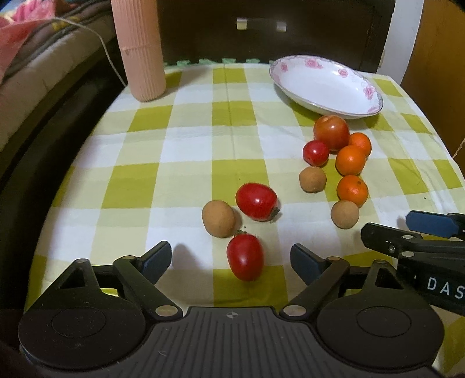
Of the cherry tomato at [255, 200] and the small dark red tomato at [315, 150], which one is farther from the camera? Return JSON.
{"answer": "small dark red tomato"}
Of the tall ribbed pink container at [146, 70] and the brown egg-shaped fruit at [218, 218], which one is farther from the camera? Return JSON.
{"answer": "tall ribbed pink container"}
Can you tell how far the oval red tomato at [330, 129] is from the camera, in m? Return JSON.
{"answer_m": 0.211}
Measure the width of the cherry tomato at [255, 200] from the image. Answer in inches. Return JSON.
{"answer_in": 1.5}
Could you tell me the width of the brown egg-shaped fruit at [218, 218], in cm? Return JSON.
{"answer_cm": 2.6}
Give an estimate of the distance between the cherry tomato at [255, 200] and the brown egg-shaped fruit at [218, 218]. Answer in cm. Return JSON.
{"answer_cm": 3.3}
